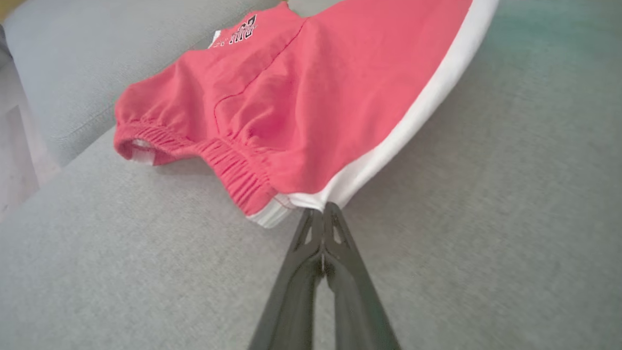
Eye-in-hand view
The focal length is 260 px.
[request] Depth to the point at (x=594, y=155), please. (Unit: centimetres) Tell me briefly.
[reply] The camera is separated from the point at (x=594, y=155) by 16 centimeters.
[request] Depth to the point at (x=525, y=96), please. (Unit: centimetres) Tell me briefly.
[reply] The camera is separated from the point at (x=525, y=96) by 19 centimeters.
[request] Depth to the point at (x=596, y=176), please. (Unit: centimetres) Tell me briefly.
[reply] The camera is separated from the point at (x=596, y=176) by 15 centimeters.
